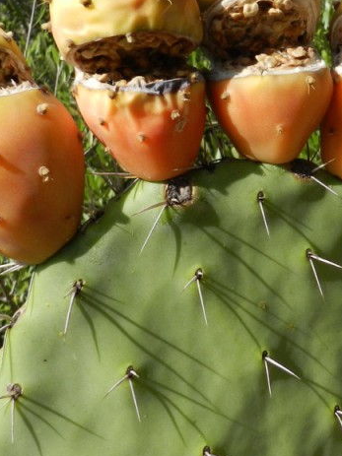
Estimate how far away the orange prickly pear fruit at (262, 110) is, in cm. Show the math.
Edges: (207, 93), (332, 93)
Physical size ≈ 4.5 cm
Apparent size = 332 − 207 = 125 px
Focal length ≈ 820 px
Depth = focal length × physical size / apparent size = 820 × 4.5 / 125 = 29.5 cm
